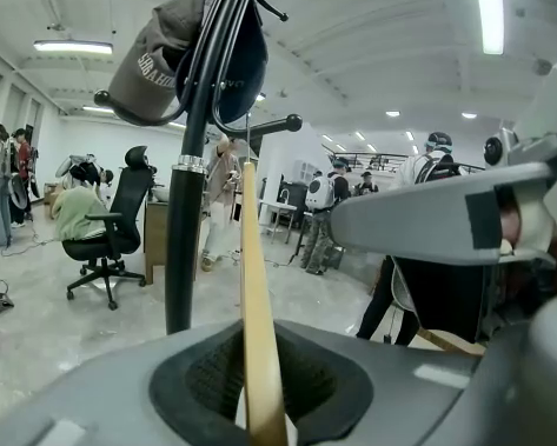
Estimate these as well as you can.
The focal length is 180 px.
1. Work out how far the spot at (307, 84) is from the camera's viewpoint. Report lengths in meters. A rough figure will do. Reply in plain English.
2.6 metres from the camera.
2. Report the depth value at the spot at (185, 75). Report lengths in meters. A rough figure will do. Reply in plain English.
About 0.2 metres.
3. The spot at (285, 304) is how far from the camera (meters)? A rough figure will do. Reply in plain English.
Estimated at 1.7 metres.
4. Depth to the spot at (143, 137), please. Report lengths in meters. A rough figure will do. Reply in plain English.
Estimated at 3.7 metres.
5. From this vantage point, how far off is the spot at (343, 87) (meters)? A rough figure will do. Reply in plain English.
It's roughly 2.6 metres from the lens.
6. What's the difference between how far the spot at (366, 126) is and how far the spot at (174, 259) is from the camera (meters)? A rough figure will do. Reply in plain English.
Just about 3.3 metres.
